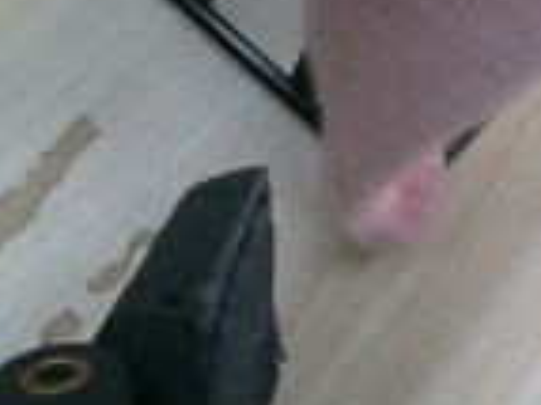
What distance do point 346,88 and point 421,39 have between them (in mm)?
19

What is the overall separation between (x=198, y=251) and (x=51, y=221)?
94mm

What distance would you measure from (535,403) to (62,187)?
105 mm

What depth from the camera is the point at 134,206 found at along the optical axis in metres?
0.172

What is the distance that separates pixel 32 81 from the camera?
179mm

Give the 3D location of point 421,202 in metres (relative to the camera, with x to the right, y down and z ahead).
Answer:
(0.031, 0.000, 0.163)

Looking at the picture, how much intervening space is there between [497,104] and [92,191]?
0.097 m

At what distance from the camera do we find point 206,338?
75 mm

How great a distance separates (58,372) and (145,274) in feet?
0.042

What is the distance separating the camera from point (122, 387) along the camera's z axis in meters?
0.070

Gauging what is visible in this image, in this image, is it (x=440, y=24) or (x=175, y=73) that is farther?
(x=175, y=73)

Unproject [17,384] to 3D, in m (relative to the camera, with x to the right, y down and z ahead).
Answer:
(-0.021, 0.015, 0.071)

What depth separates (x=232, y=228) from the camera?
91 mm

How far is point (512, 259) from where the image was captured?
167mm

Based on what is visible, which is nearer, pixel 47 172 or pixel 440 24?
pixel 440 24

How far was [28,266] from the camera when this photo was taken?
0.170 m

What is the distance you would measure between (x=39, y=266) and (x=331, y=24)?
3.61 inches

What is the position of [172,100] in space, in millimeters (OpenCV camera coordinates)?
(-20, -22, 177)

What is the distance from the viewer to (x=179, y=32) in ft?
0.590

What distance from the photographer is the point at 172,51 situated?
17.9cm
